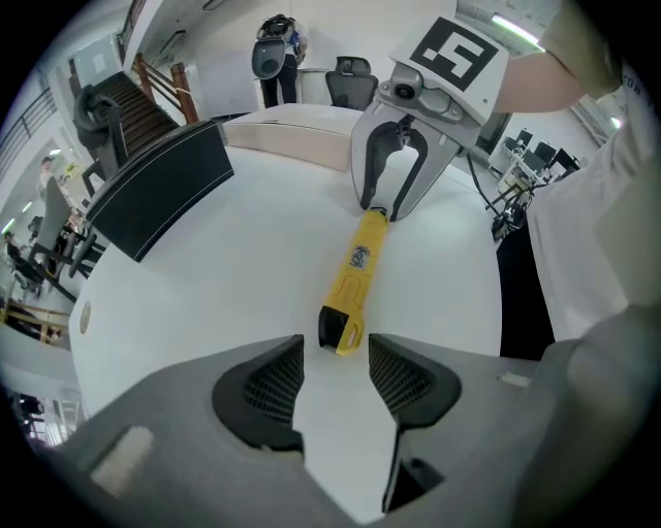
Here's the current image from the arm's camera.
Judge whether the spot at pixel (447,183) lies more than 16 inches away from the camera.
no
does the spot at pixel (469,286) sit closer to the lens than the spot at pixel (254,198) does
yes
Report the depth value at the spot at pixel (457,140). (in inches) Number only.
4
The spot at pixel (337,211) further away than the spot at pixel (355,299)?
yes
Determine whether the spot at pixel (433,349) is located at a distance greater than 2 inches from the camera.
yes
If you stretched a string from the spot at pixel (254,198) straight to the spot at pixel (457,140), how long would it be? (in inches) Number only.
9
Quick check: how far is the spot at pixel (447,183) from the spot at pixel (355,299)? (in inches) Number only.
12
